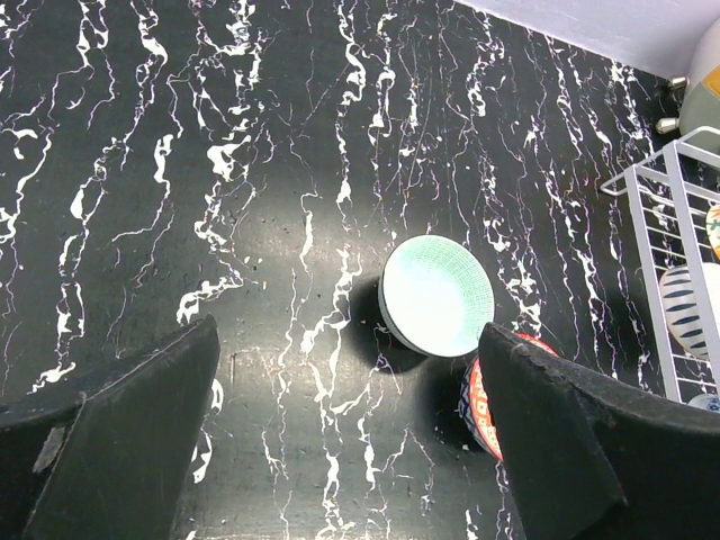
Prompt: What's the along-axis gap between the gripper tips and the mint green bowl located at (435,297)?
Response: 17.1 cm from the fingertips.

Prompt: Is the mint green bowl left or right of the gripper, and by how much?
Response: It's 8.0 cm right.

